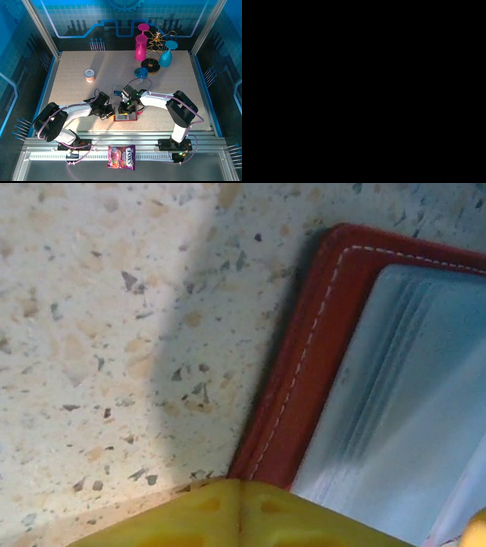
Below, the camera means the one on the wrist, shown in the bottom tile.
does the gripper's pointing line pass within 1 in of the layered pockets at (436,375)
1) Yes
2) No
2)
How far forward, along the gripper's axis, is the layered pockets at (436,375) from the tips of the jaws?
18 mm
